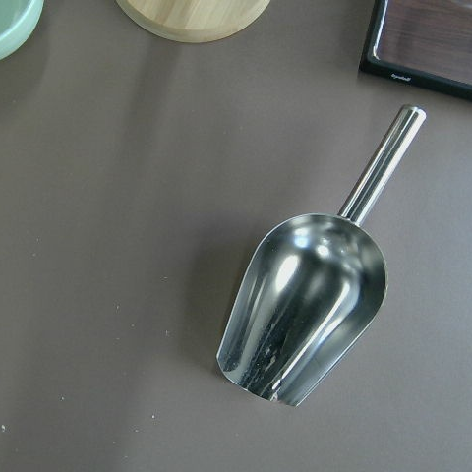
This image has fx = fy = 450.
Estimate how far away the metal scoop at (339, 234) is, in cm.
32.4
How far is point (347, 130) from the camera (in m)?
0.374
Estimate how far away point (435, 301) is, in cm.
35.9
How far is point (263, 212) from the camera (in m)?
0.364
